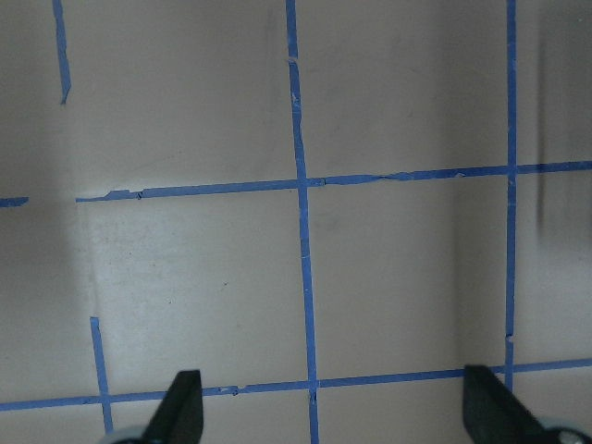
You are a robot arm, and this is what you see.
Does the spot at pixel 524,140 sit beyond the 30 cm mark from the camera? Return a boolean.
Answer: true
Please compute the straight-line distance between the spot at pixel 391,85 and the spot at pixel 23,385. Reply in plain English.
Answer: approx 54.4 cm
Please report the distance between the lens and the spot at pixel 23,385. Reply in plain English.
Answer: About 50.1 cm.
So how far away from us is the spot at pixel 133,223 in this picture? Reply in plain English.
Answer: Roughly 47.9 cm.
How far is the spot at pixel 282,338 from the spot at pixel 207,154? Reply in plain English.
Answer: They're about 22.7 cm apart.
What's the distance between the spot at pixel 524,140 and the spot at pixel 318,339? Reply in plain English.
Answer: It comes to 32.5 cm.
